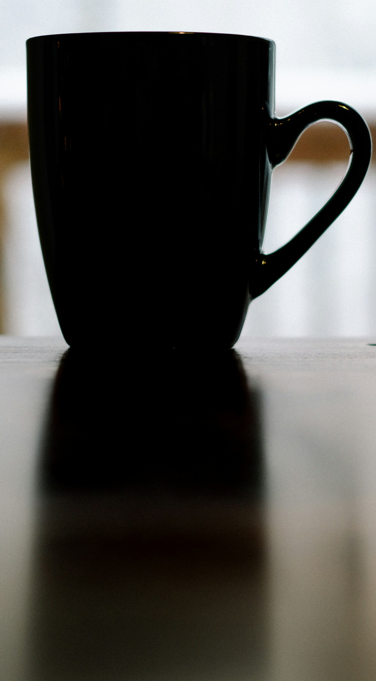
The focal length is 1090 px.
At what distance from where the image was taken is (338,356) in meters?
0.42

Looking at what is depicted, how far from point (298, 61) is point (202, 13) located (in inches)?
8.4

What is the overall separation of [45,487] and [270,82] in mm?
264

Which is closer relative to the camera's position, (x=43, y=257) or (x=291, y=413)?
(x=291, y=413)

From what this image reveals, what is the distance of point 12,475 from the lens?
22 centimetres

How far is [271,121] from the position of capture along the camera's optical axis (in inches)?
16.7

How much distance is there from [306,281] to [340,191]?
1.68m

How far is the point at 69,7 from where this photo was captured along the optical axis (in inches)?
82.8

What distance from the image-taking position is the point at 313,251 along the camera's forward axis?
2.07 m

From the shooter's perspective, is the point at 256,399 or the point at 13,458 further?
the point at 256,399

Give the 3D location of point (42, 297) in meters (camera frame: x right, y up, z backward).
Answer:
(-0.27, 0.08, -2.05)

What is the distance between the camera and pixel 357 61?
2106mm

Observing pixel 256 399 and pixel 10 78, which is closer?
pixel 256 399

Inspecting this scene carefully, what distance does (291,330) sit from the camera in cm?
215

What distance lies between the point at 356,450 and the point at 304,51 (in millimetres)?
1955

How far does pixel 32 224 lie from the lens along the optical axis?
2011 millimetres

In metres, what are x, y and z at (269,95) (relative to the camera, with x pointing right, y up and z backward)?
(0.03, 0.10, -0.43)

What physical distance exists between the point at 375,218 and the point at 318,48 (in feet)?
1.17

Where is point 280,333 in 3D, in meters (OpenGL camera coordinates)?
(0.18, 0.02, -2.13)

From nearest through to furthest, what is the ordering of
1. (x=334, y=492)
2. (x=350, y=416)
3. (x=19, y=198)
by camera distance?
1. (x=334, y=492)
2. (x=350, y=416)
3. (x=19, y=198)

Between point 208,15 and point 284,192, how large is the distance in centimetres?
40

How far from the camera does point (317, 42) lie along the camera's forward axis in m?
2.10

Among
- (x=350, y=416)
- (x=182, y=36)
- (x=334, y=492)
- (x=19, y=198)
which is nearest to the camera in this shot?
(x=334, y=492)
